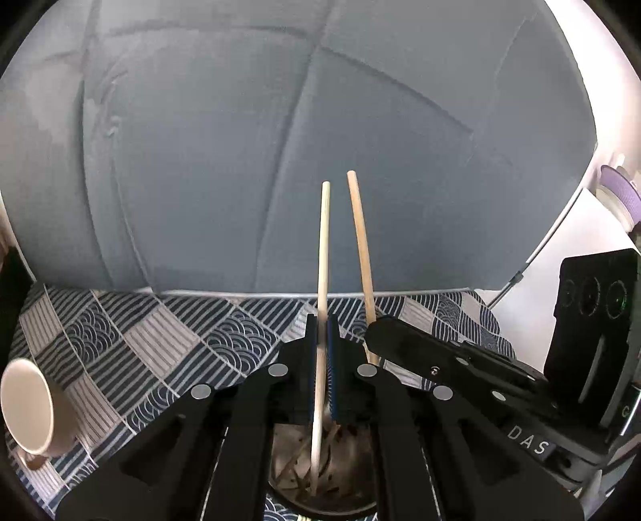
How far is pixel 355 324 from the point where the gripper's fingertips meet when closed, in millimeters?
262

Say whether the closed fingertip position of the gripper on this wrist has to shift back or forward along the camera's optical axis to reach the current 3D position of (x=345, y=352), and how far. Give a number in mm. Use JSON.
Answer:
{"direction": "back", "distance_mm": 40}

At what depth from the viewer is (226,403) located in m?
0.07

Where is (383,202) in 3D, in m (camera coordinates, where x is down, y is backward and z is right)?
(-0.069, -0.275, 0.074)

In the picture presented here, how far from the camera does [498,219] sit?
368 millimetres

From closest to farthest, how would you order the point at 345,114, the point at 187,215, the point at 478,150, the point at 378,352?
the point at 378,352 → the point at 345,114 → the point at 187,215 → the point at 478,150

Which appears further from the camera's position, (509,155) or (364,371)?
(509,155)

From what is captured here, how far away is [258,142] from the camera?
7.39 inches

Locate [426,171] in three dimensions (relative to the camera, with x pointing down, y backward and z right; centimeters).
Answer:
(-10.4, -25.4, 12.3)

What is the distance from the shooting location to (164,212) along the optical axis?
20.8cm

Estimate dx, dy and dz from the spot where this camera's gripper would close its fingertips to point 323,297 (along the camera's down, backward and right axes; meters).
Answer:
(-0.015, -0.003, 0.002)

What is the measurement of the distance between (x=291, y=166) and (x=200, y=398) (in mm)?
200

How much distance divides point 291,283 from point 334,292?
3.25 inches

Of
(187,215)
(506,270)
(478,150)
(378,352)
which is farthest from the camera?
(506,270)

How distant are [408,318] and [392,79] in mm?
388

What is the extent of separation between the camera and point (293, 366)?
8.2 cm

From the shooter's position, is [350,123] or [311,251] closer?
[350,123]

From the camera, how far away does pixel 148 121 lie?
0.14 m

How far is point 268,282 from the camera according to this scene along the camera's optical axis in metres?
0.33

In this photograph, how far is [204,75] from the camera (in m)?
0.13

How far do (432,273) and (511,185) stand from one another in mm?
228

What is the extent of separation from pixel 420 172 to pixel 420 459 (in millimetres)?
275

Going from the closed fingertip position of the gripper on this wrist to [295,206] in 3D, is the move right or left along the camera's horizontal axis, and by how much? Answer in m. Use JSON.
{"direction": "left", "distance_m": 0.025}

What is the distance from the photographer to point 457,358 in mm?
94

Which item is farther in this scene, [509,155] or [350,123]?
[509,155]

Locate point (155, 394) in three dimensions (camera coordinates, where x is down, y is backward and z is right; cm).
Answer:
(14.7, -19.8, -18.2)

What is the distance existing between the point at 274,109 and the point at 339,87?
57mm
